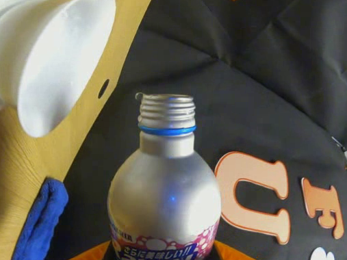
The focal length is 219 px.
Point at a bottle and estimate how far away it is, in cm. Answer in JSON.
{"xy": [164, 204], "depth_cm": 9.2}
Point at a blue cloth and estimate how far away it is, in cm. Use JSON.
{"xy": [35, 232], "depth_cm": 30.4}
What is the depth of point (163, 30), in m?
0.70
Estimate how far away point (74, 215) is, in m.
0.49
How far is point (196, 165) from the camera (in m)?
0.10
